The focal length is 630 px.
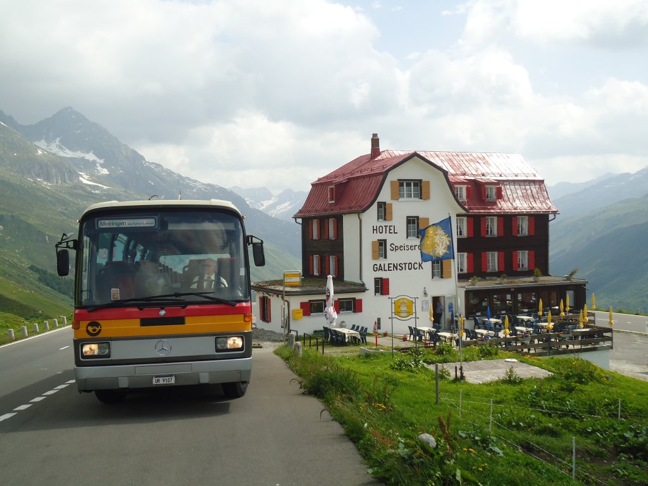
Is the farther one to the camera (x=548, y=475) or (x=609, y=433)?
(x=609, y=433)

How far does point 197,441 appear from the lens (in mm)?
8836

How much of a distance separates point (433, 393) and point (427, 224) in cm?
2845

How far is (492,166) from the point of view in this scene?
2055 inches

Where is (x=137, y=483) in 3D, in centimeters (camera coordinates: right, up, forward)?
(-213, -274, 718)

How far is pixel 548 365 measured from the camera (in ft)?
78.3

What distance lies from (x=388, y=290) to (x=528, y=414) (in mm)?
29090

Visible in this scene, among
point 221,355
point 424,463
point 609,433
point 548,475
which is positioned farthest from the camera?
point 609,433

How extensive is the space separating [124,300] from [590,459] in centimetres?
813

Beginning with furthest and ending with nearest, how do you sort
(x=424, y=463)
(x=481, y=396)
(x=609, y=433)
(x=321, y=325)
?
(x=321, y=325) → (x=481, y=396) → (x=609, y=433) → (x=424, y=463)

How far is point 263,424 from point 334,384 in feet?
7.59

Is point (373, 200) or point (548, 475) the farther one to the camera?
point (373, 200)

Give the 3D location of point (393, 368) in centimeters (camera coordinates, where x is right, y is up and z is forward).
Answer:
(232, -416, 2089)

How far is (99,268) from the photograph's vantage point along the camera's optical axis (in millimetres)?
9992

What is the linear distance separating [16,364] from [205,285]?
1407cm

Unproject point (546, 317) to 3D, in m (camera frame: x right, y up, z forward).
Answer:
(15.38, -5.14, 43.56)

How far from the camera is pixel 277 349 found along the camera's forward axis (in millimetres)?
21297

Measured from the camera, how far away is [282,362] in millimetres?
17547

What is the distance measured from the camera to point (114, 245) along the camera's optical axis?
10.1m

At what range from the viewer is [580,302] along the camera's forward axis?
49000mm

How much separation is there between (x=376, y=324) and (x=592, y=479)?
32.7 m

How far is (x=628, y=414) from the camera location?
1459 centimetres

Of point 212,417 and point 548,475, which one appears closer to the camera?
point 548,475
